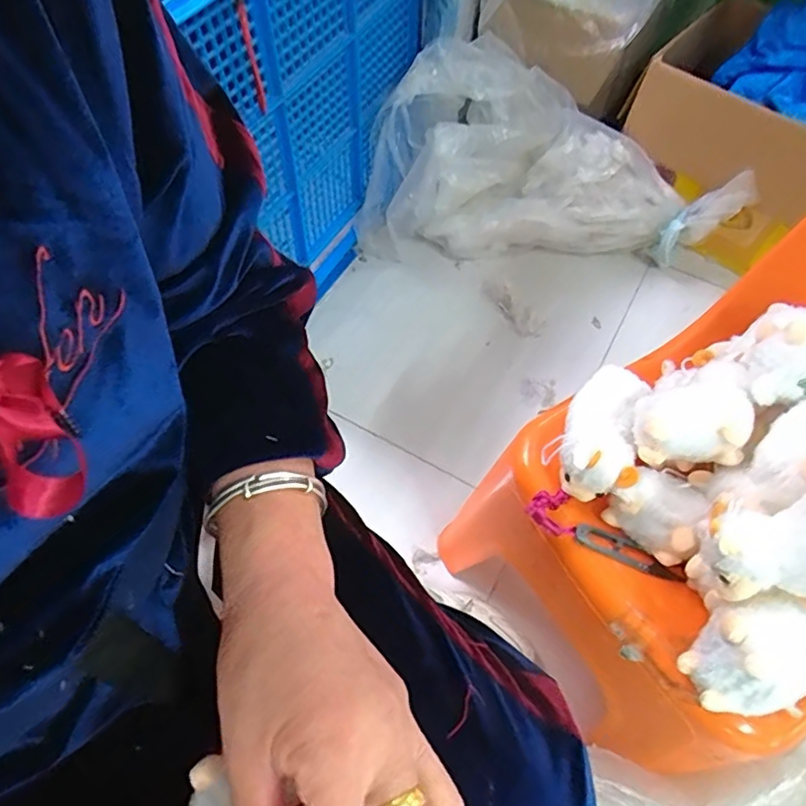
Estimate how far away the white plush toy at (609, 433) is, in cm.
51.2
